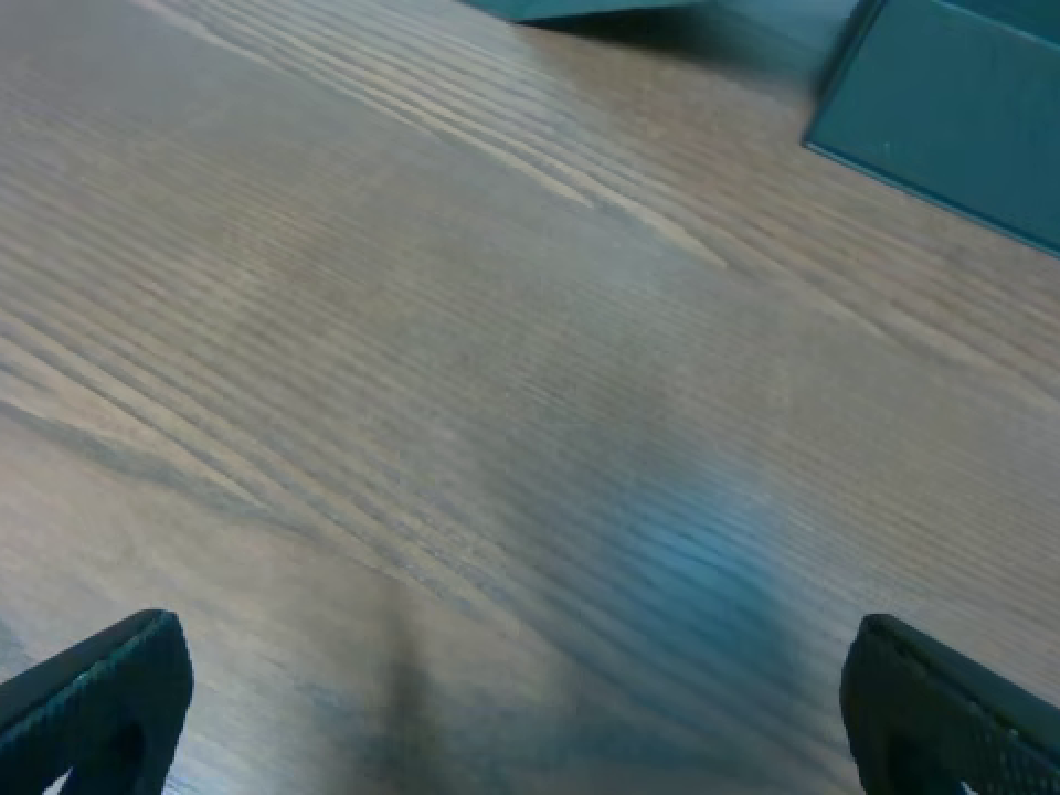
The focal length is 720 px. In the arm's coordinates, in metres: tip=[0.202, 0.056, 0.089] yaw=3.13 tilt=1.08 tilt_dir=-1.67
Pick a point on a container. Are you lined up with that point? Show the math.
Container: pixel (1001, 133)
Spot straight below the gripper: (437, 766)
Offset right in the image ≈ 0.224 m
Offset up in the image ≈ 0.248 m
Image right, in the arm's axes = (cos(yaw), sin(yaw)) = (cos(3.13), sin(3.13)) = (-1.000, 0.012)
Image up, in the arm's axes = (-sin(yaw), cos(yaw)) = (-0.012, -1.000)
Move = offset right × image right + offset up × image up = 0.224 × (-1.000, 0.012) + 0.248 × (-0.012, -1.000) = (-0.227, -0.245) m
Goal = tip + move = (0.202, 0.056) + (-0.227, -0.245) = (-0.025, -0.189) m
Length of the move = √((-0.227)² + (-0.245)²) = 0.334 m
Lined up (within 0.02 m)? 0.334 ≥ 0.02, so no
